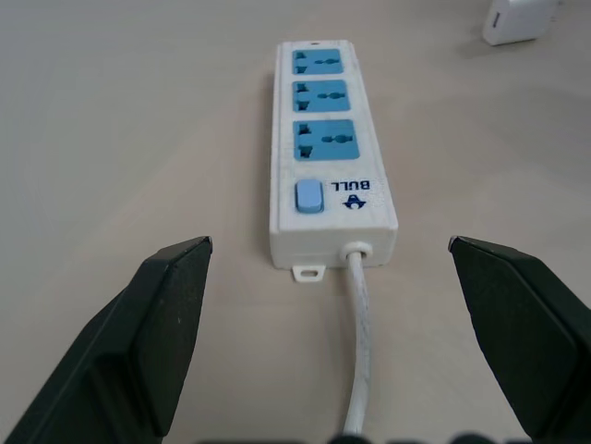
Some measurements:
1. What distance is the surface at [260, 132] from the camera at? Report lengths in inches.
roughly 10 inches
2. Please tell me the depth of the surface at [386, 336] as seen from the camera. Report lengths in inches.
roughly 7 inches
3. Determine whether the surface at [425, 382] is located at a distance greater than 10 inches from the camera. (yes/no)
no
